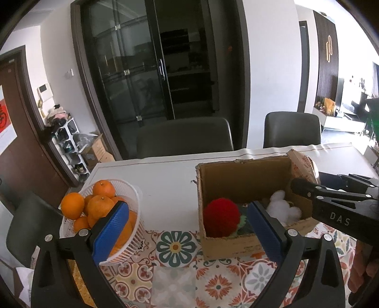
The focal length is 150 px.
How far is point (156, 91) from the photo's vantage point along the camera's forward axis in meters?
1.252

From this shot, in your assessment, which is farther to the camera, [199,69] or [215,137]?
[199,69]

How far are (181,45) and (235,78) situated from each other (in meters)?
0.683

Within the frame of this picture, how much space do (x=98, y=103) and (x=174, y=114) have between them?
834mm

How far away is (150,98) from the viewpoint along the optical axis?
1.301 metres

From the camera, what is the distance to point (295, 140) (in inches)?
21.11

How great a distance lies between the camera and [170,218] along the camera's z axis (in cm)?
35.7

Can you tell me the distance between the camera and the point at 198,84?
1.535 meters

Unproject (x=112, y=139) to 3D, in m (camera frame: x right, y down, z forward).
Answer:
(-0.895, -0.250, 1.541)

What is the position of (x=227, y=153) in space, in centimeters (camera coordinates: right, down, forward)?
(14.6, -3.1, 53.1)

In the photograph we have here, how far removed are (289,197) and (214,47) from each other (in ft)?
4.615

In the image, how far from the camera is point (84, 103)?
3.851ft

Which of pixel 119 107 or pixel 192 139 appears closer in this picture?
pixel 192 139

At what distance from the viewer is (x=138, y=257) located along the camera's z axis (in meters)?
0.278

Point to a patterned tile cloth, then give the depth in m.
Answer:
[175, 279], 0.233 m

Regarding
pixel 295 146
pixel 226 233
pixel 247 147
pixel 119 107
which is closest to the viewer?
pixel 226 233

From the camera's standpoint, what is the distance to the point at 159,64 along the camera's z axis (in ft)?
3.487

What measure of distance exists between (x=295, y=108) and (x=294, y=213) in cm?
148.0

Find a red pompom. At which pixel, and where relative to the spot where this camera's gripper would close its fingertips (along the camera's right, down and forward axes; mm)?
(221, 216), offset (58, 61, 104)
